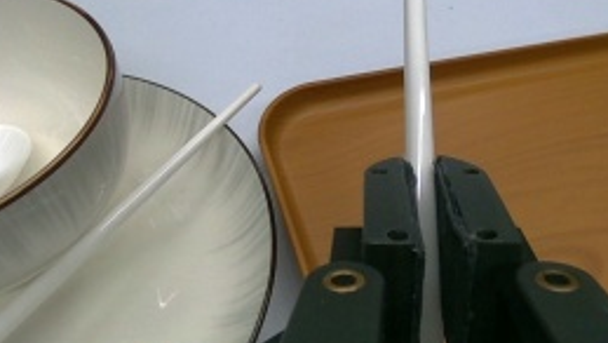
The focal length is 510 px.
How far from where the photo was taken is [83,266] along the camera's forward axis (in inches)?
7.71

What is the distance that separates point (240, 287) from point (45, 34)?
0.371 feet

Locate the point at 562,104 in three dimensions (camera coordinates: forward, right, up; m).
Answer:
(0.260, 0.140, 0.036)

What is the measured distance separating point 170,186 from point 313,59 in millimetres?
111

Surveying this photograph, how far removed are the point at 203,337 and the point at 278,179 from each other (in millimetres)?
69

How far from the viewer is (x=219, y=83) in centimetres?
26.8

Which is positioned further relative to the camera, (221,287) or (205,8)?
(205,8)

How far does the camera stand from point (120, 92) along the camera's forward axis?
16.9 centimetres

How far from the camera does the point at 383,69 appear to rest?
0.278 m

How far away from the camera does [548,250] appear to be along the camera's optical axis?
0.664 feet

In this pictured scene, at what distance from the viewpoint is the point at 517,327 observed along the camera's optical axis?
0.068 metres

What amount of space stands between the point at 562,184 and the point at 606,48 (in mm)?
121

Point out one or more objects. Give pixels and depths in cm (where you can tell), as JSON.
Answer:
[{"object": "white bowl", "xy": [48, 90], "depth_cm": 20.3}, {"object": "white chopstick", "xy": [414, 31]}, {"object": "white plate", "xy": [188, 287], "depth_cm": 18.9}]

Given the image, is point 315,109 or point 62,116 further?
point 315,109

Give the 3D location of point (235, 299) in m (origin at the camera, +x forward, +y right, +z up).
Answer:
(0.177, -0.022, -0.043)

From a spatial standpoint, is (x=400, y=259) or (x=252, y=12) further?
(x=252, y=12)

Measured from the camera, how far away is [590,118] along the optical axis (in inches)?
9.96

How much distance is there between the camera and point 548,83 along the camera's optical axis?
0.888ft
